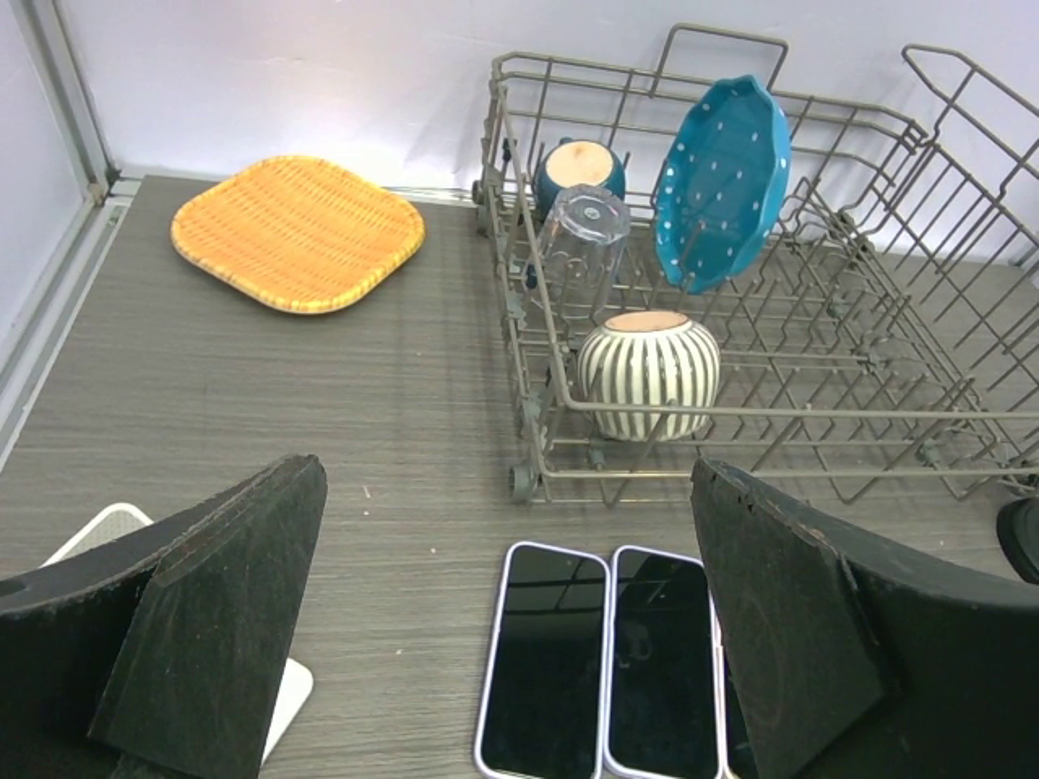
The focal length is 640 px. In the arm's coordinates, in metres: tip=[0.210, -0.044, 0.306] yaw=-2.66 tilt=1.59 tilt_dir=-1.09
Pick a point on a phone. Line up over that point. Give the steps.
Phone: at (539, 726)
Spot straight below the gripper: (420, 750)
Gap right in the image: about 0.069 m
Gap up in the image: about 0.013 m
Image right, in the arm's axes = (cos(yaw), sin(yaw)) = (cos(-2.66), sin(-2.66)) = (-0.886, -0.463)
Image up, in the arm's axes = (-sin(yaw), cos(yaw)) = (0.463, -0.886)
Move = gap right * image right + gap up * image up = 0.069 * (-0.886, -0.463) + 0.013 * (0.463, -0.886) = (-0.055, -0.043) m
Goal = tip + move = (0.210, -0.044) + (-0.055, -0.043) = (0.155, -0.087) m
Length of the move = sqrt((-0.055)^2 + (-0.043)^2) = 0.070 m
Lined up already (within 0.02 m)? 0.070 >= 0.02, so no
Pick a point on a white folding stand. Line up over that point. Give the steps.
White folding stand: at (120, 518)
Spot straight below the gripper: (420, 750)
Gap right in the image: about -0.158 m
Gap up in the image: about 0.070 m
Image right, in the arm's axes = (cos(yaw), sin(yaw)) = (cos(-2.66), sin(-2.66)) = (-0.886, -0.463)
Image up, in the arm's axes = (-sin(yaw), cos(yaw)) = (0.463, -0.886)
Move = gap right * image right + gap up * image up = -0.158 * (-0.886, -0.463) + 0.070 * (0.463, -0.886) = (0.172, 0.011) m
Goal = tip + move = (0.210, -0.044) + (0.172, 0.011) = (0.382, -0.033) m
Length of the move = sqrt(0.172^2 + 0.011^2) = 0.172 m
Lined up already (within 0.02 m)? 0.172 >= 0.02, so no
